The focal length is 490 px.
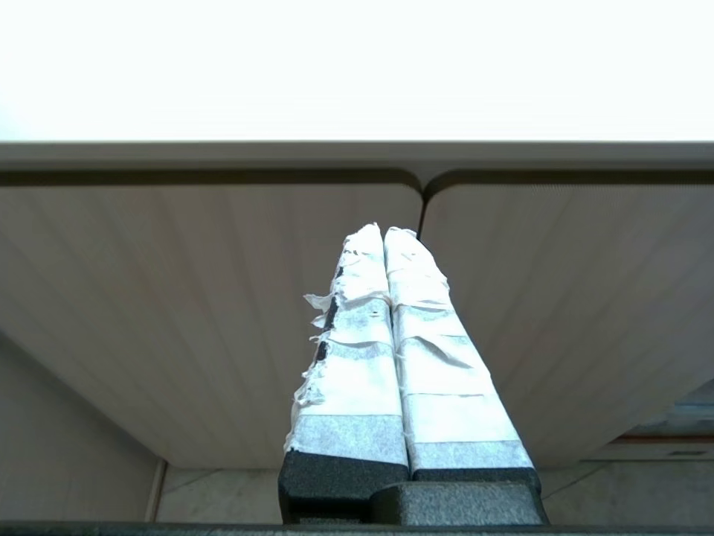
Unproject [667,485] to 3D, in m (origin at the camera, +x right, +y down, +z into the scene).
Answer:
(0.679, 0.477, 1.063)

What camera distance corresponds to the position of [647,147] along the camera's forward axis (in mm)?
299

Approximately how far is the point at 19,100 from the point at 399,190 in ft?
0.824

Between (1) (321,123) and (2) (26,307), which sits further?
(2) (26,307)

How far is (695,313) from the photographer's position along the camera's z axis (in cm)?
47.3

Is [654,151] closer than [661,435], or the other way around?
[654,151]

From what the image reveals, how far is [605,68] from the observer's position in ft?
1.109

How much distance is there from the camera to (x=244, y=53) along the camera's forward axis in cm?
33.6

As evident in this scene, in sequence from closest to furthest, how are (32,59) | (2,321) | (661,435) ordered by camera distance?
(32,59) → (2,321) → (661,435)

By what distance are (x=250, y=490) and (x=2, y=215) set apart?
2.845 ft

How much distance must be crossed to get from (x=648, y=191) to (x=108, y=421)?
85.4 centimetres

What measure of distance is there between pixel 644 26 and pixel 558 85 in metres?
0.113

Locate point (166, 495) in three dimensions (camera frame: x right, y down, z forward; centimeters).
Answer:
(-41.0, 48.9, 101.6)

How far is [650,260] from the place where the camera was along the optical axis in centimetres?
39.6

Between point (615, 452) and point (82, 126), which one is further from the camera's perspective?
point (615, 452)

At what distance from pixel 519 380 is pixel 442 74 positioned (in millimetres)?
416

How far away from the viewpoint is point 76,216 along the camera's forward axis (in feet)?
1.100

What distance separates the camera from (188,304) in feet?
1.451

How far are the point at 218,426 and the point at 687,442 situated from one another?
0.938 meters

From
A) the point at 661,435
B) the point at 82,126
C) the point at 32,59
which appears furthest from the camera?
the point at 661,435

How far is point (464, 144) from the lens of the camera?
29.3cm

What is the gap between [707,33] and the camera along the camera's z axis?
0.368 meters

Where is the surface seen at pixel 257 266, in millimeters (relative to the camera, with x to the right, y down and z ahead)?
(-81, -1, 392)
